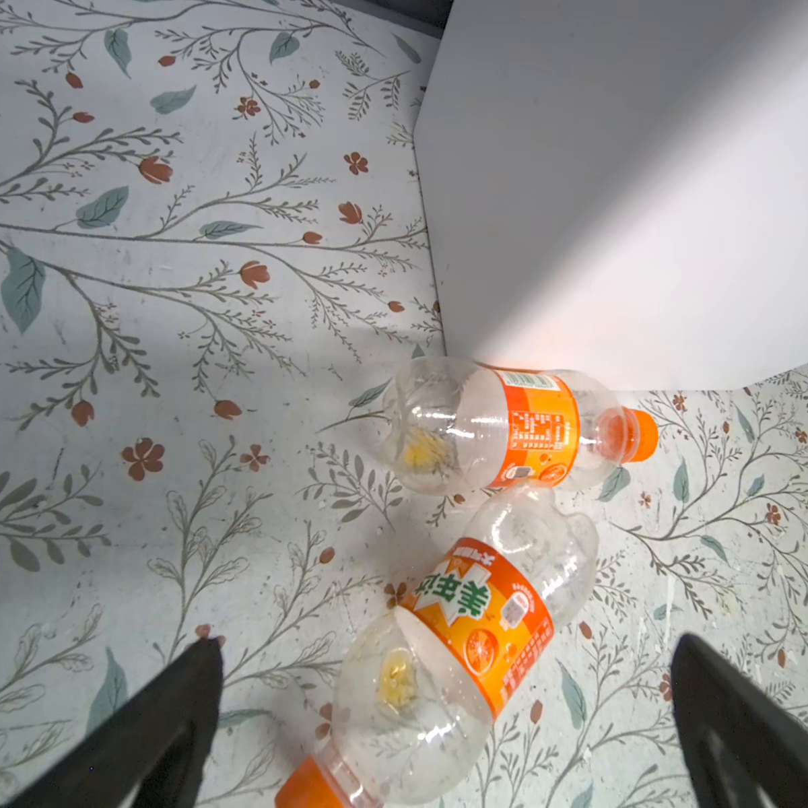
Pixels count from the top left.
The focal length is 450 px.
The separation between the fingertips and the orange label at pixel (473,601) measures 8.8 cm.
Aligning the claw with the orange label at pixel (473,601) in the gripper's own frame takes 1.3 cm right and 5.7 cm down.
